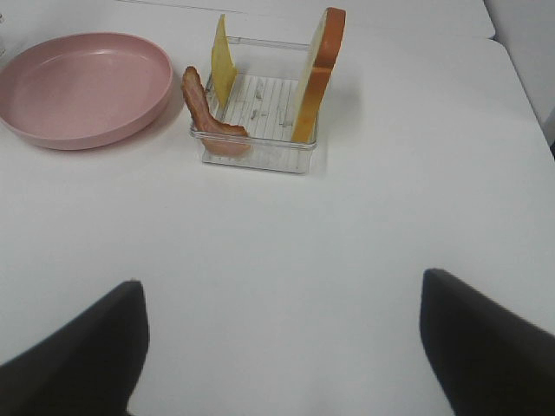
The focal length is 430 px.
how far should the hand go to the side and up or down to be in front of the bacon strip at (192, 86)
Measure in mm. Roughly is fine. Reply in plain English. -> Before approaching the bacon strip at (192, 86), the arm must first move 78 mm left and 16 mm up.
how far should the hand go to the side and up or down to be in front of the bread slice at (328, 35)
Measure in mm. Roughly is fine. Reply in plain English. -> Before approaching the bread slice at (328, 35), the arm must first move 56 mm right and 64 mm up.
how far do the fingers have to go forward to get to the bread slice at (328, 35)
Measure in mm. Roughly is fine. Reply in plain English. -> Ignoring sideways offset, the bread slice at (328, 35) is ahead of the fingertips along the gripper's axis by 342 mm.
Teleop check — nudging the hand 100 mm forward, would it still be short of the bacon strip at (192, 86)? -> Yes
